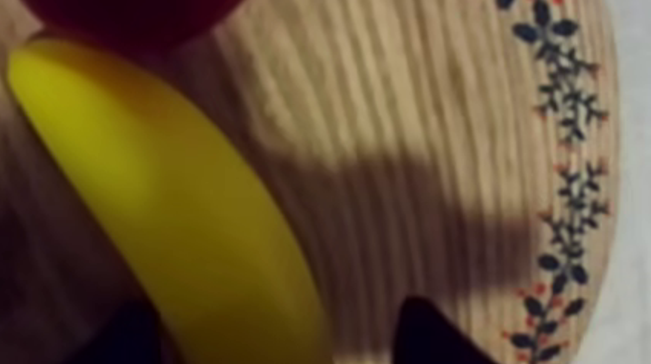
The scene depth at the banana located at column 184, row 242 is ten centimetres.
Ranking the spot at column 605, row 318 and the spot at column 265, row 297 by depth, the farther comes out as the spot at column 605, row 318.
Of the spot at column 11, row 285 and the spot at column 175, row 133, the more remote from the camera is the spot at column 11, row 285.
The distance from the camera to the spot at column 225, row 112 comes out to thirteen centimetres.
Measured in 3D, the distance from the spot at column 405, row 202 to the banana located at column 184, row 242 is six centimetres.
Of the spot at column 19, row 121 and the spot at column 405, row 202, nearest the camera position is the spot at column 19, row 121.
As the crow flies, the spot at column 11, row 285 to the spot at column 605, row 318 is eighteen centimetres.
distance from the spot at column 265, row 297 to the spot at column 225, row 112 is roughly four centimetres
